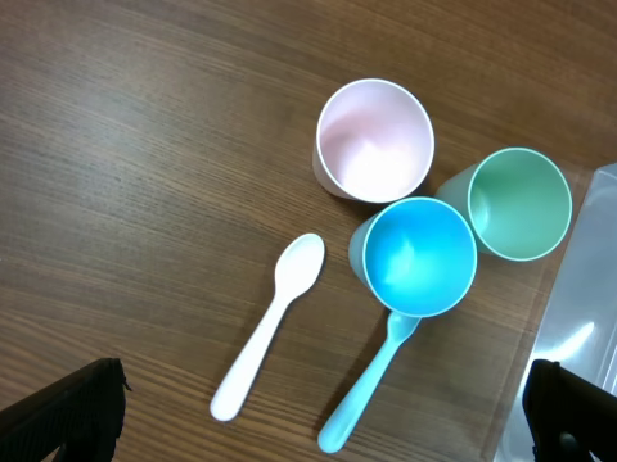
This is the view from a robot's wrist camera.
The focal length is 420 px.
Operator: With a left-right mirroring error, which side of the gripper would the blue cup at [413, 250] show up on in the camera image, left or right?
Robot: left
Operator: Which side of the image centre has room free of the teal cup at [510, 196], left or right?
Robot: left
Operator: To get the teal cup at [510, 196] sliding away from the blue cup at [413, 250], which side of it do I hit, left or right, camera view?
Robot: left
